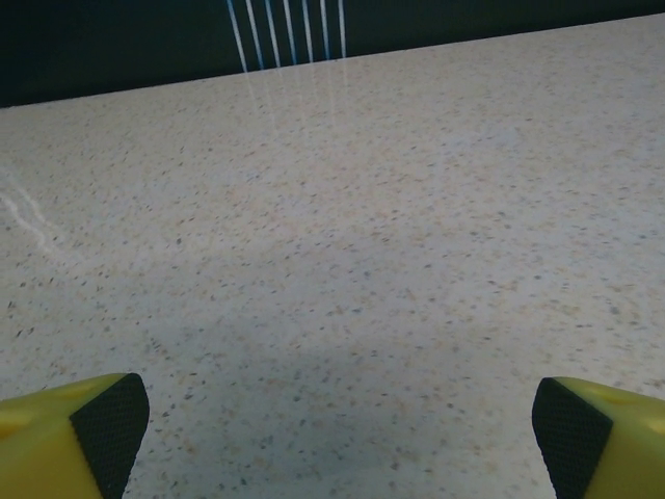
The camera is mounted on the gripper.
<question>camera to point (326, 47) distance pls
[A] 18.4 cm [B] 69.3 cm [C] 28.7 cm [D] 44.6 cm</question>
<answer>[D] 44.6 cm</answer>
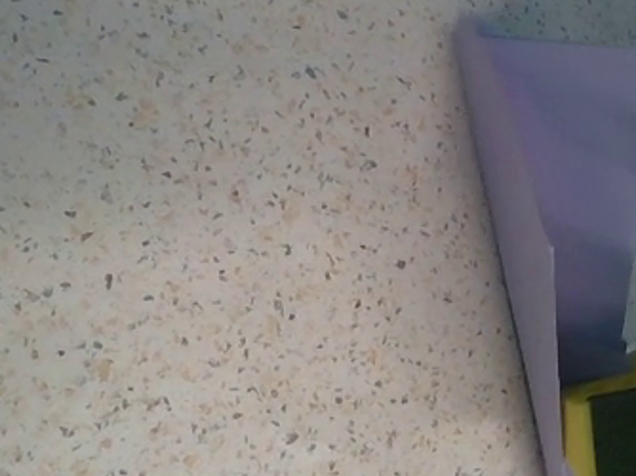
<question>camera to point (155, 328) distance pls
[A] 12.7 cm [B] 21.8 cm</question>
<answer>[B] 21.8 cm</answer>
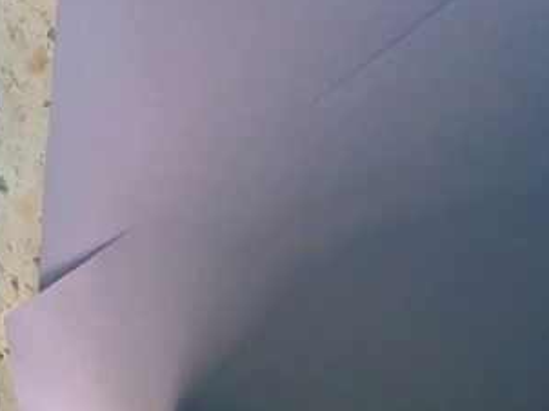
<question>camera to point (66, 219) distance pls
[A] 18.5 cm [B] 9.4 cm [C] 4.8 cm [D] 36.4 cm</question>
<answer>[B] 9.4 cm</answer>
